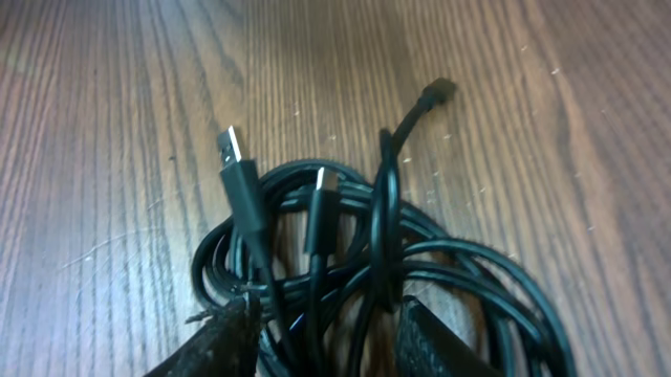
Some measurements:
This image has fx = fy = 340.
Judging by eye, point [534, 175] is 153 mm from the camera.
Seen from the camera, point [398, 28] lies at a depth of 189 mm.
Along the camera's viewing axis, point [135, 57] is 206 mm out.
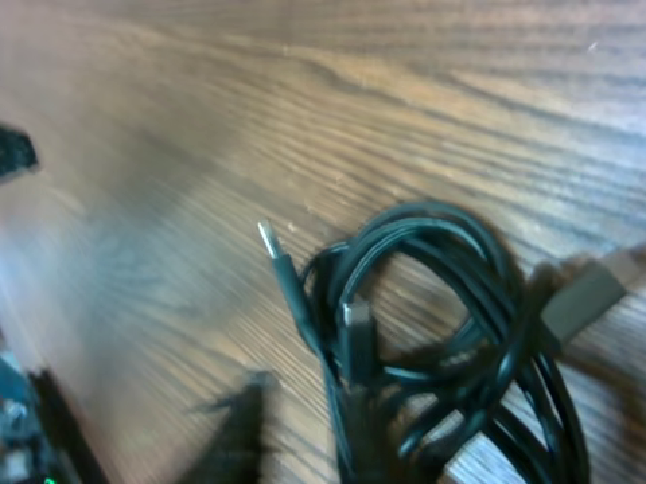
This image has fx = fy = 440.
Judging by eye, point [3, 136] is 174 mm from the camera.
Seen from the camera, point [475, 188] lies at a depth of 157 mm.
Along the camera's viewing axis, point [541, 281] is 141 mm out.
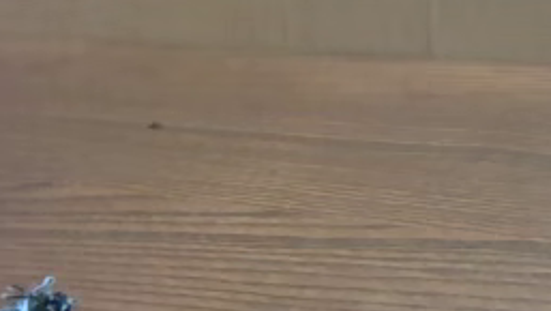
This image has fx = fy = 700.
Judging by eye, point [406, 127] is 523 mm from the camera.
Seen from the camera, point [455, 112] lies at a depth of 531 mm.
Along the camera's viewing axis, point [80, 11] is 789 mm out.
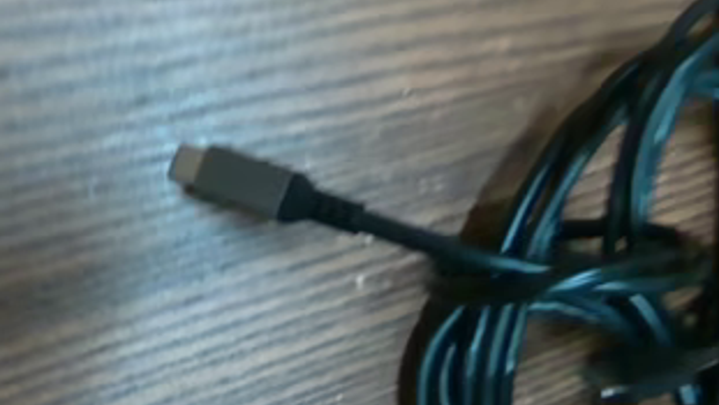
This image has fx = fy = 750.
Judging by eye, point [560, 137] is 179 mm from the camera.
Seen from the camera, point [56, 385] lies at a depth of 148 mm.
Along the camera's viewing axis, point [479, 209] is 189 mm out.
